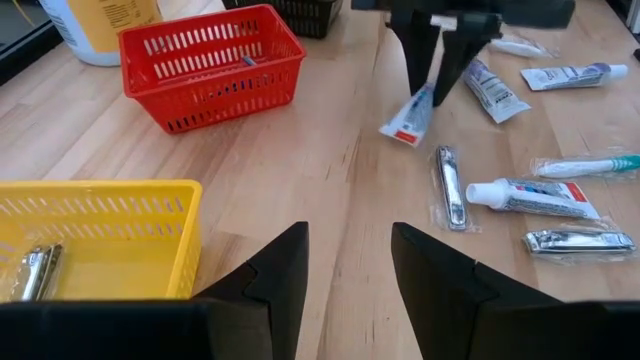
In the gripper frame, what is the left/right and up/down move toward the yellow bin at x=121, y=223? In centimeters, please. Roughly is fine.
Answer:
left: 15 centimeters and down: 5 centimeters
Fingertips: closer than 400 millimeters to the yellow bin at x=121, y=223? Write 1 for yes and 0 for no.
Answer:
1
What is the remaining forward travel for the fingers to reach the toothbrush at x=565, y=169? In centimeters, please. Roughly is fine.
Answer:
16 centimeters
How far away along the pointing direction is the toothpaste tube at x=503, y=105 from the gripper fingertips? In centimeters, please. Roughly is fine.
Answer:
23 centimeters
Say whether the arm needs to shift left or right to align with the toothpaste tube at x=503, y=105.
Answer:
right
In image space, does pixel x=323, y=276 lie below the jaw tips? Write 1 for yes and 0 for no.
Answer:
1
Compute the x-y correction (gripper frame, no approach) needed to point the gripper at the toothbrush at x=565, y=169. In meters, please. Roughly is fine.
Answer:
right: 0.19 meters and down: 0.03 meters
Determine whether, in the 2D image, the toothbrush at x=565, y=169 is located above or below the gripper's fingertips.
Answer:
above
